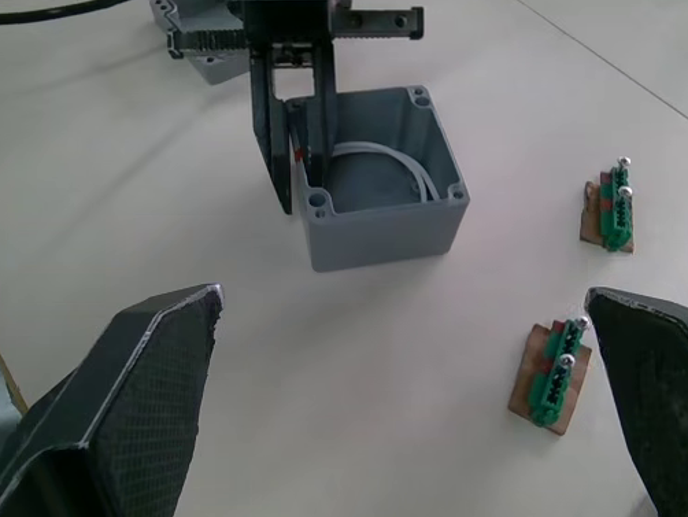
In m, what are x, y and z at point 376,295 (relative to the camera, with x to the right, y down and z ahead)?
(0.015, 0.017, 0.251)

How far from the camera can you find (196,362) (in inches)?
3.68

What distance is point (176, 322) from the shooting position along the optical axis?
0.276 feet

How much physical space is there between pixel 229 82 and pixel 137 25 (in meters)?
0.080

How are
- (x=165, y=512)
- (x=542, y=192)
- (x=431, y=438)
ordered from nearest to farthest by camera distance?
(x=165, y=512) < (x=431, y=438) < (x=542, y=192)

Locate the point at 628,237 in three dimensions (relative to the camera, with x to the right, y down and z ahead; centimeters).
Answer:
(14.1, -1.0, 25.9)

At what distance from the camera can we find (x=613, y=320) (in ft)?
0.300

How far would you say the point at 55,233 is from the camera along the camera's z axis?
27.2 centimetres

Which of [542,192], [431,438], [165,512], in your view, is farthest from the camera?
[542,192]

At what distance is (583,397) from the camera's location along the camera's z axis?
222 mm

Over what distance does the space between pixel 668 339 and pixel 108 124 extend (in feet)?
1.017

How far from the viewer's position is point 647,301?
85mm

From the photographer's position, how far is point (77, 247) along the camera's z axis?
268 mm

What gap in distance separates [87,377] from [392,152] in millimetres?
229

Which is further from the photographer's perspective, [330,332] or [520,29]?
[520,29]

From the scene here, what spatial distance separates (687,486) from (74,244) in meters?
0.270

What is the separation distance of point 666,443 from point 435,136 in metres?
0.203

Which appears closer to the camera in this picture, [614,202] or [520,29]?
[614,202]

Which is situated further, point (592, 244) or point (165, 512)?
point (592, 244)

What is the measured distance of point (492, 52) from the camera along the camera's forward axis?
348 millimetres

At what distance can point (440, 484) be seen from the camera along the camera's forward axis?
20.3cm

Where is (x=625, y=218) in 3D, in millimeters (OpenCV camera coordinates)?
(140, -20, 261)

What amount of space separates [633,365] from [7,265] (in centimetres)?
27.4
